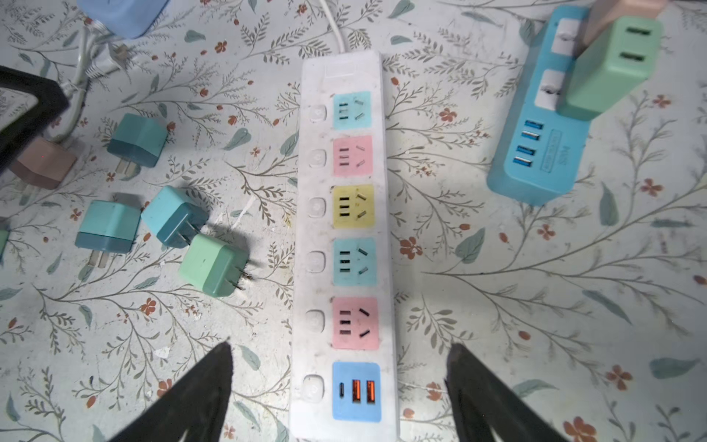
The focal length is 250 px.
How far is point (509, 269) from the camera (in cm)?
20.2
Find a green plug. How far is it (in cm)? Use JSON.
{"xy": [214, 263], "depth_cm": 21.5}
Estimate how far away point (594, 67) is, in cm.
15.9
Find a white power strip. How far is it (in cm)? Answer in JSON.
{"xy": [306, 229], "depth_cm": 20.5}
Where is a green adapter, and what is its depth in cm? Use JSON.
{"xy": [612, 65], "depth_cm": 15.0}
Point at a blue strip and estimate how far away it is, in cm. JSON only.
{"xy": [536, 160], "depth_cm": 18.8}
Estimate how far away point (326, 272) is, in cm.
19.5
